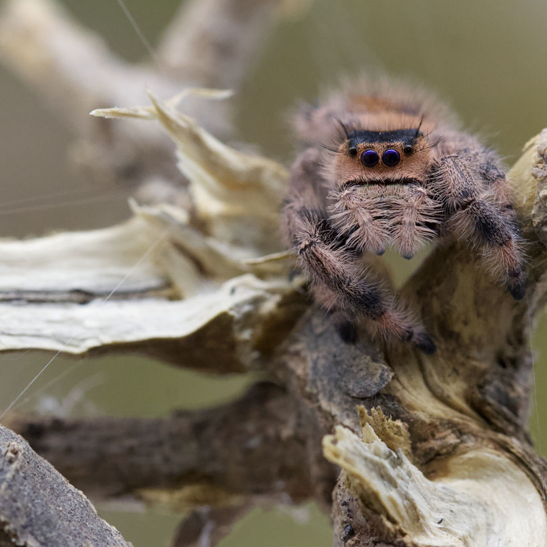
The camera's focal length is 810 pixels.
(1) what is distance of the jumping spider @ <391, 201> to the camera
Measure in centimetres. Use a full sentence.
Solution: The z-distance from the camera to the jumping spider @ <391, 201> is 4 centimetres.
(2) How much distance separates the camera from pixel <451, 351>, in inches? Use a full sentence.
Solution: The z-distance from the camera to pixel <451, 351> is 2 inches.
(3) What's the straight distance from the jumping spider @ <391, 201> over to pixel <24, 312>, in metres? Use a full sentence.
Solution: In the real scene, the jumping spider @ <391, 201> and pixel <24, 312> are separated by 0.02 metres, point to point.
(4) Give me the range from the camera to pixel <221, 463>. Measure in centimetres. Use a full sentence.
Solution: The distance between the lens and pixel <221, 463> is 6 centimetres.
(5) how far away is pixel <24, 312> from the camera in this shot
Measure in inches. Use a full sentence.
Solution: Pixel <24, 312> appears at a camera distance of 2 inches.
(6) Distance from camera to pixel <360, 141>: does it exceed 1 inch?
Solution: Yes.
